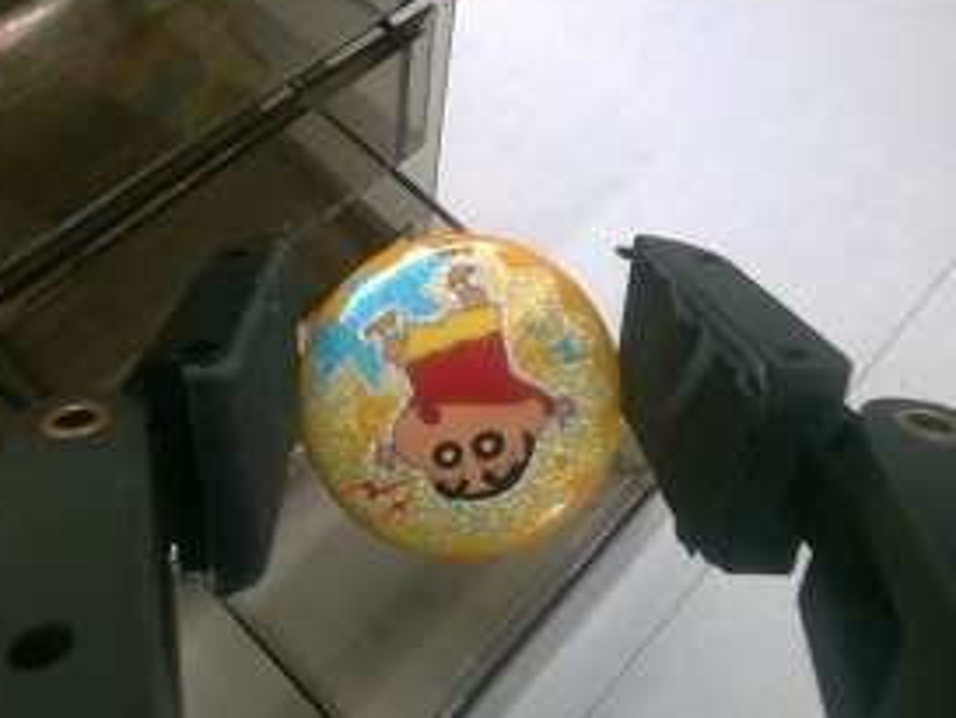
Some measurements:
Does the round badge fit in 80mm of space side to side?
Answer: Yes.
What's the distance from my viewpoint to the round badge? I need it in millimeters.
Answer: Around 94mm.
